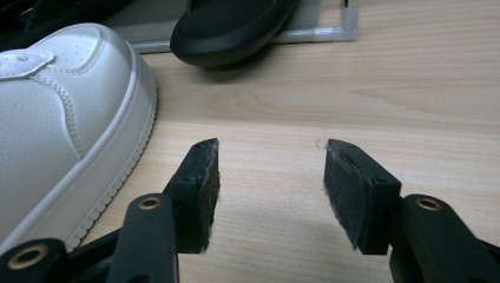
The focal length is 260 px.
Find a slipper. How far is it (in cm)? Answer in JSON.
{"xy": [224, 28], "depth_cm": 18.3}
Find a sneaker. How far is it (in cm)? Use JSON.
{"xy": [78, 90], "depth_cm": 14.1}
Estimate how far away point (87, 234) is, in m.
0.139
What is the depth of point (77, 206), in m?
0.130
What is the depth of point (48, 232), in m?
0.118
